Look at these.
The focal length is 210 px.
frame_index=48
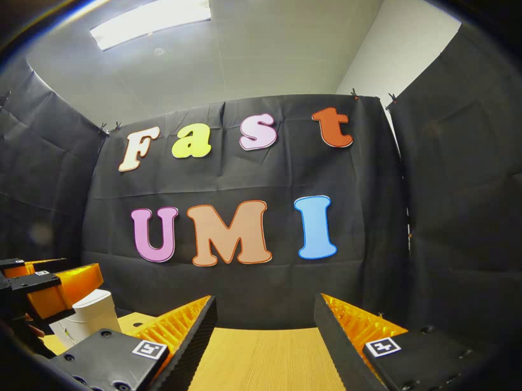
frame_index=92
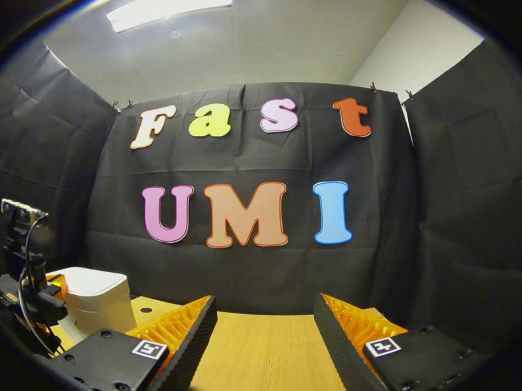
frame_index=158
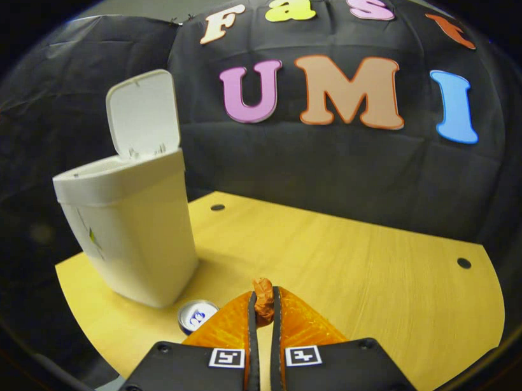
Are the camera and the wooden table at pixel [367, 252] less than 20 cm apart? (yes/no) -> No.
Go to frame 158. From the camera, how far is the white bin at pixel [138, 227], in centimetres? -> The white bin at pixel [138, 227] sits 23.5 cm from the camera.
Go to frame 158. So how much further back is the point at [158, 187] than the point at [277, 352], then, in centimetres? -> Behind the point at [277, 352], at a greater camera distance, sits the point at [158, 187], by 20.8 cm.
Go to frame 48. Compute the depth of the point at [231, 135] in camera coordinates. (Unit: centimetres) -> The estimated depth of the point at [231, 135] from the camera is 102.9 cm.
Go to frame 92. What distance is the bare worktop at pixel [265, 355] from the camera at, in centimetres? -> From where the picture was taken, the bare worktop at pixel [265, 355] is about 44.1 cm away.
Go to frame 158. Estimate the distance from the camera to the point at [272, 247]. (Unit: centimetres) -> From the lens, the point at [272, 247] is about 50.0 cm away.
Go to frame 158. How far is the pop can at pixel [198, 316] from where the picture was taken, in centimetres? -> Looking through the camera, the pop can at pixel [198, 316] is about 19.8 cm away.
